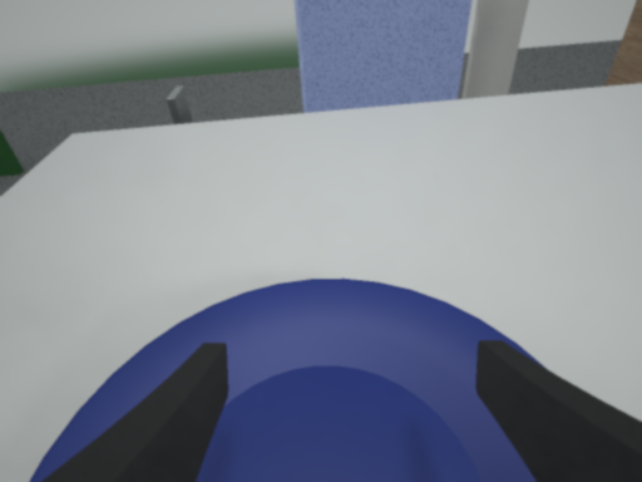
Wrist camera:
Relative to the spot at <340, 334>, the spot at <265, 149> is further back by 0.24 meters.
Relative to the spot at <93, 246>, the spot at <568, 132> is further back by 0.12 meters.
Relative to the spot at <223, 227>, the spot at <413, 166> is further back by 0.07 meters.
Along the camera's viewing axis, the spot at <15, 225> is 0.36 meters out.
